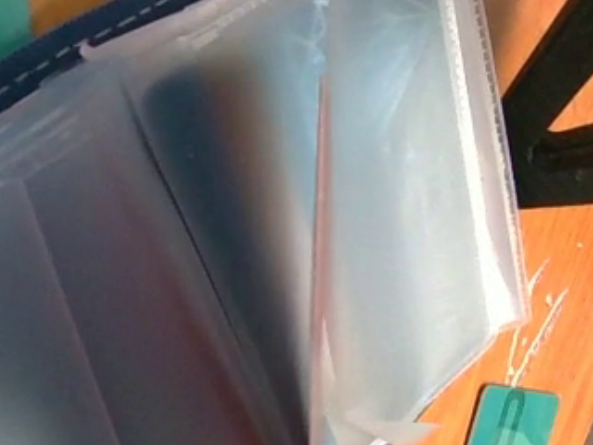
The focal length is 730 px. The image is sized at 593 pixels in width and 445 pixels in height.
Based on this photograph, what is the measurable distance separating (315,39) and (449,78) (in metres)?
0.031

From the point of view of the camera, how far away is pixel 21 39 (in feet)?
0.287

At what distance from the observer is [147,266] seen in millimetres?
93

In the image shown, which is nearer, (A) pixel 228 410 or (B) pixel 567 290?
(A) pixel 228 410

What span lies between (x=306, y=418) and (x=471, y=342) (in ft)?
0.169

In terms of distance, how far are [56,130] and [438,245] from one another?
0.078 metres

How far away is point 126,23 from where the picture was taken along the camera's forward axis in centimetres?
9.4

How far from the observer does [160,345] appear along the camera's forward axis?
9.6 cm

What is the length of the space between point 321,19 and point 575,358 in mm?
168

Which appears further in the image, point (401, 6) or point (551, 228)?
point (551, 228)

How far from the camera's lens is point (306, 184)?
0.113 metres

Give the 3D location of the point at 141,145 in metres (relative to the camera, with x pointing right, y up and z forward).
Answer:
(-0.019, 0.009, 0.091)

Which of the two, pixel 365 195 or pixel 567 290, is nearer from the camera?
pixel 365 195

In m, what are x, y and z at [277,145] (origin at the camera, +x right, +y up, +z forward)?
(-0.003, 0.011, 0.107)

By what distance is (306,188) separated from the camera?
11.3 cm

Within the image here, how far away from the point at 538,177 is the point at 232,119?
7.6 centimetres

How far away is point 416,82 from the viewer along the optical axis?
12.4cm

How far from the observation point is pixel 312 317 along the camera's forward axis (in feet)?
0.382

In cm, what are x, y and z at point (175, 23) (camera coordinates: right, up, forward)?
(-1.6, 2.6, 9.5)

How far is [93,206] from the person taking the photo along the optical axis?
87mm

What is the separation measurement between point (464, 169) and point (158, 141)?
0.066 meters

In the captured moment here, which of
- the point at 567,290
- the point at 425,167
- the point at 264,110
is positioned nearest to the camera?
the point at 264,110

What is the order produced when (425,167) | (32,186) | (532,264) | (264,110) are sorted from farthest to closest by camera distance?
(532,264) → (425,167) → (264,110) → (32,186)
